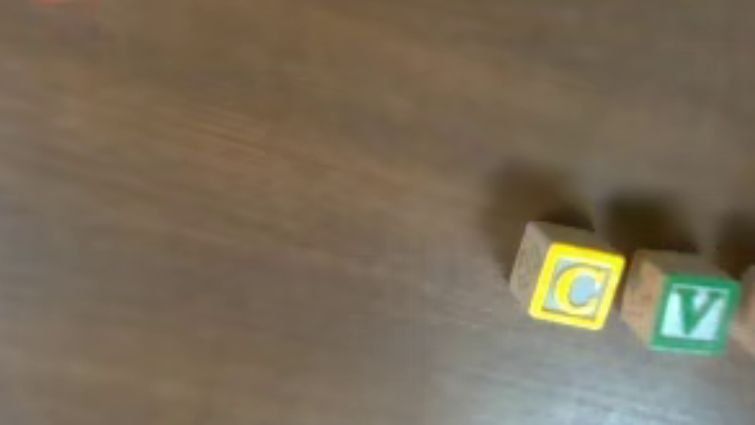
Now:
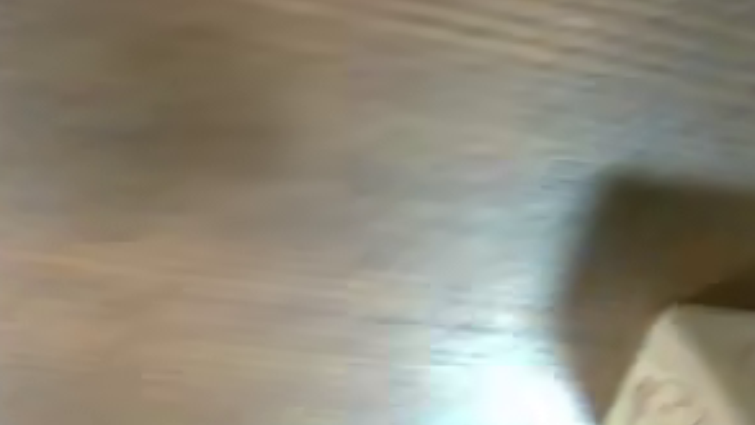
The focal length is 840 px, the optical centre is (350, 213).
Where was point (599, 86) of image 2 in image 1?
[504, 129]
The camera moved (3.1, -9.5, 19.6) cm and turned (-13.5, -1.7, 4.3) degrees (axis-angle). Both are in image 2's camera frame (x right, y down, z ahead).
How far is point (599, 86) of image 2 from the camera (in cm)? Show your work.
In image 1: (504, 129)
Lens distortion: small
With the camera's turn undone = (504, 129) rotated by (13.5, 1.7, -4.3) degrees = (524, -94)
Parallax in y = -94 - 86 = -180 px
Pixels from centre = -94 - 213 = -307 px
Depth = (focal length * move down - pixels from centre * move ahead) / parallax = (840 * (-9.5) - (-307) * 19.6) / (-180) = (-7980 - (-6017.2)) / (-180) = -1962.8 / (-180) = 10.9 cm
